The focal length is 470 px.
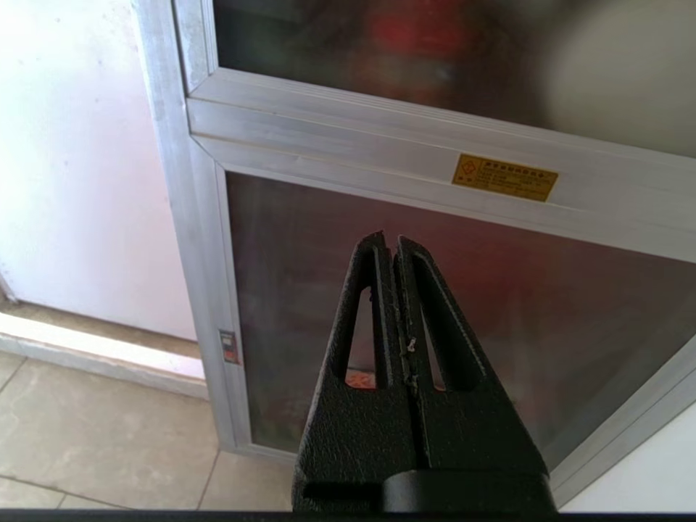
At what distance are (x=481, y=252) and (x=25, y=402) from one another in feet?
3.910

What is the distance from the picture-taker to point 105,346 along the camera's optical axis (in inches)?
44.42

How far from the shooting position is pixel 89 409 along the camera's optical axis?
1148 mm

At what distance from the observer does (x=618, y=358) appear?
52.9 cm

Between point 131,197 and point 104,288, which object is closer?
point 131,197

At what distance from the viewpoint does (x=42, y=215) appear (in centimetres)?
89.3

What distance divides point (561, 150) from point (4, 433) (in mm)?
1295

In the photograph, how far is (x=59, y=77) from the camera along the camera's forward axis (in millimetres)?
683

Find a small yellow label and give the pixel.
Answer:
(504,177)

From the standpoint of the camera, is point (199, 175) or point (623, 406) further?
point (623, 406)

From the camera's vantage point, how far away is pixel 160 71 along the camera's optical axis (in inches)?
16.20

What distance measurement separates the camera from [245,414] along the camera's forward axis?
0.825m

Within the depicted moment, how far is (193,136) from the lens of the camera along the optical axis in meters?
0.451

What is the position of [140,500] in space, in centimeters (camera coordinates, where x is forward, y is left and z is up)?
(102.7, 45.5, -52.4)

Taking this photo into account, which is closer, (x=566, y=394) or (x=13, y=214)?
(x=566, y=394)

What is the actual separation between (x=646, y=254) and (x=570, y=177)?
0.116m

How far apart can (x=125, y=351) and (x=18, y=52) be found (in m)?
0.691

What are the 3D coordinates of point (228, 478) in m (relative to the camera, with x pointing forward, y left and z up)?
(1.069, 0.273, -0.493)
